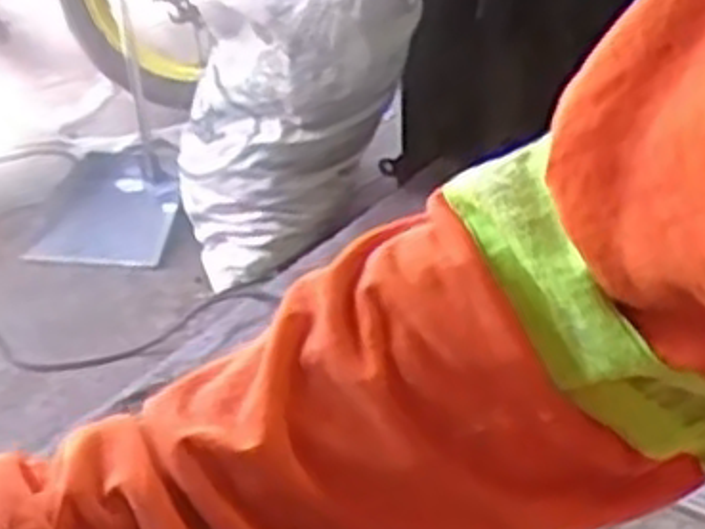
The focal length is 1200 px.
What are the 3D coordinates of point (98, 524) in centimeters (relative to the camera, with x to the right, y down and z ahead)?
(-7.6, 7.7, 35.8)

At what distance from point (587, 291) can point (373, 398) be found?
0.230 ft

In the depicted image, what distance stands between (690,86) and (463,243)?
0.090 metres

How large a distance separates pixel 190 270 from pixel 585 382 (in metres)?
1.624

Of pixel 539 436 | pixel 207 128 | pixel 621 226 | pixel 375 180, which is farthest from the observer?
pixel 375 180

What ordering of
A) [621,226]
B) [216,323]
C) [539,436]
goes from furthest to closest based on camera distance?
[216,323]
[539,436]
[621,226]

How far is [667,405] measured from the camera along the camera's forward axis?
361 mm

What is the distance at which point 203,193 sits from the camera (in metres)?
1.843

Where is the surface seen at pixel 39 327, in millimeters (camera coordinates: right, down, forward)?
(-484, 98, 1841)

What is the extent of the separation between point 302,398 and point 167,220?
5.676 ft

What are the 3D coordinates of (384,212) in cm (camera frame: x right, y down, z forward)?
(5.0, -8.0, 185.9)

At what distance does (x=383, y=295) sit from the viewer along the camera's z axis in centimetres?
37.6

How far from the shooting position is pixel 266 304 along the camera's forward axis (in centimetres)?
161.6

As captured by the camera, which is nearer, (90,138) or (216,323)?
(216,323)

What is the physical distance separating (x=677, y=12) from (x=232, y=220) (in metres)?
1.633

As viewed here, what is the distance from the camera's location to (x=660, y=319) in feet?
1.076

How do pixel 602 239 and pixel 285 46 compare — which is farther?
pixel 285 46

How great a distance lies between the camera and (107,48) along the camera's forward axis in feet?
7.890

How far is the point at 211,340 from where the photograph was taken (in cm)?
159.9

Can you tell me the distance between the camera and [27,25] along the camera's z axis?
264.0 cm

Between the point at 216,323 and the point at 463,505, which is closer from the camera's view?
the point at 463,505

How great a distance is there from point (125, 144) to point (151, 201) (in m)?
0.241

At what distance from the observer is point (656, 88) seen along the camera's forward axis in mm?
315
